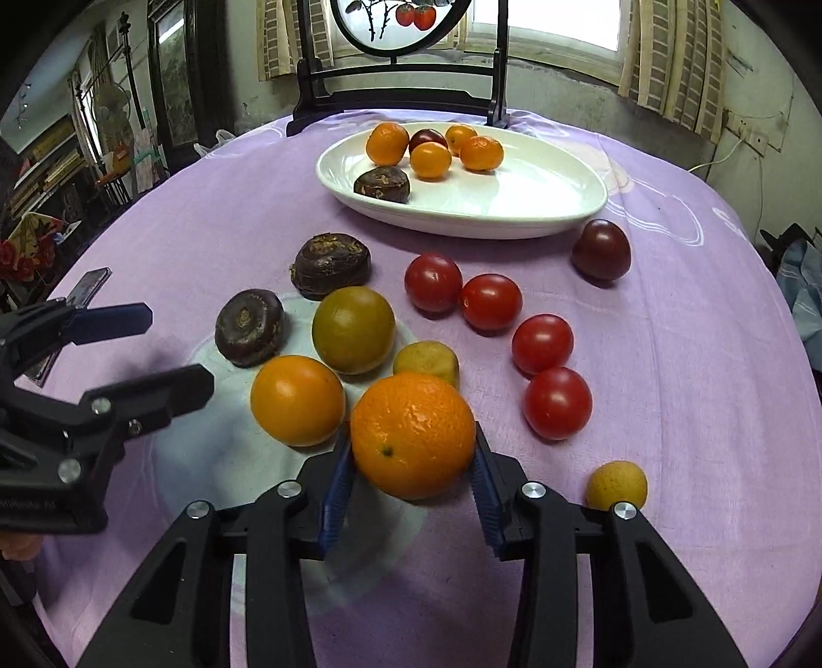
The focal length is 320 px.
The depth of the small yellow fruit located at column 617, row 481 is 0.09 meters.
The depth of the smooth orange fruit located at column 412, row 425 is 0.10 meters.
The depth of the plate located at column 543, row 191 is 0.25 meters.
